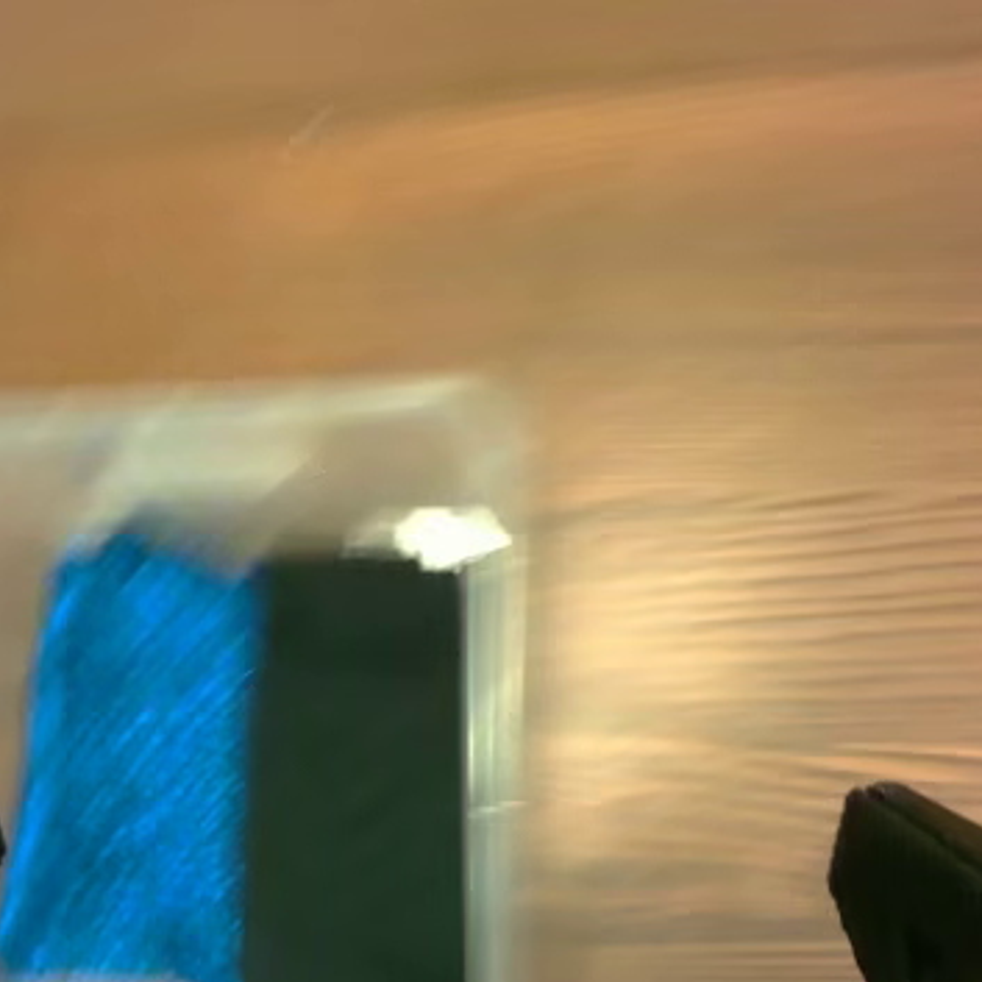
Q: Side of the container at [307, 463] with respect to the end effector: left or right?
A: left
Q: How far forward until the jaws are level with the container?
A: 291 millimeters forward.
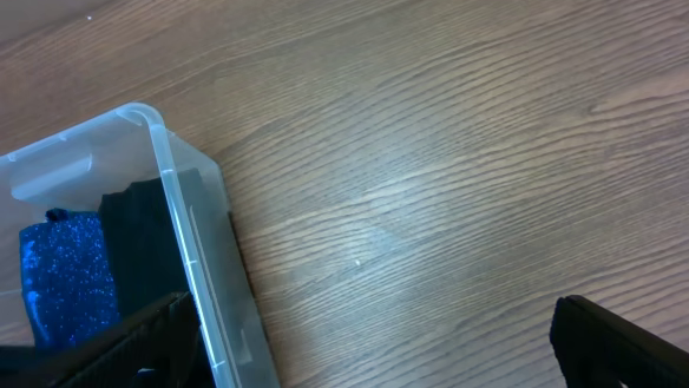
Q: Side of the container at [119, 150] with respect to the end effector: left or right?
A: left
Q: How far forward until the jaws are level with the container?
A: 274 millimeters forward.
